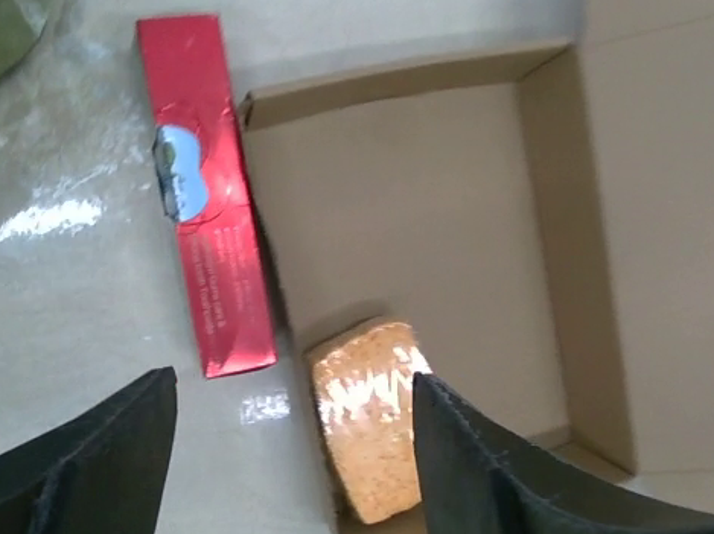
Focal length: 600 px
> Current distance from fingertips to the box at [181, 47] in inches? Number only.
8.4
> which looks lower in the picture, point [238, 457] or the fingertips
point [238, 457]
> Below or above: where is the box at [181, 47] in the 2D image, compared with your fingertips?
above
